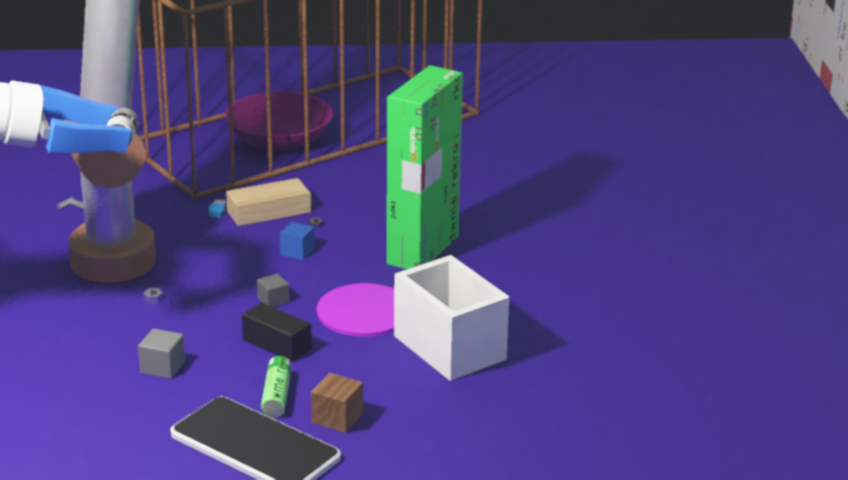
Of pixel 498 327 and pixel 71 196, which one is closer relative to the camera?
pixel 498 327

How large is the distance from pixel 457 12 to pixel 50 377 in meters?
2.733

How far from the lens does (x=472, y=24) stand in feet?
13.549

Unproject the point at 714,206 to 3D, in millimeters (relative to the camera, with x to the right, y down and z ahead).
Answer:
(321, -37, 1899)

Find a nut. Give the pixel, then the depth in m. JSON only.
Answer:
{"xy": [153, 296], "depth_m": 1.697}

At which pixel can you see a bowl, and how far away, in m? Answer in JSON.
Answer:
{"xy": [282, 119], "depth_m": 2.061}

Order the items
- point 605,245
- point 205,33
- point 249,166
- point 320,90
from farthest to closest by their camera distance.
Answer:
point 205,33
point 320,90
point 249,166
point 605,245

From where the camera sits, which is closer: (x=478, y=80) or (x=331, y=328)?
(x=331, y=328)

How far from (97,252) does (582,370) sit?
0.500 m

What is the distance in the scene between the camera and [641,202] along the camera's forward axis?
190.5 cm

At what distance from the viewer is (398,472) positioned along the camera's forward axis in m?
1.466

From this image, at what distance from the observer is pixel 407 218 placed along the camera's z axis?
173.8cm

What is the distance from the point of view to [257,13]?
417.2 centimetres

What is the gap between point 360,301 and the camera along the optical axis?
1.703 m

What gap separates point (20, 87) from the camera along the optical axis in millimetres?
1497

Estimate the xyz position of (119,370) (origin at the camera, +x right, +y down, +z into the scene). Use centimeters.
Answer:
(-28.3, 12.1, 159.7)

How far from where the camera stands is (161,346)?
1.576 meters

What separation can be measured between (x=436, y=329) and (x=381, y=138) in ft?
1.593

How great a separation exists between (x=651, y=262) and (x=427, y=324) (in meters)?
0.307
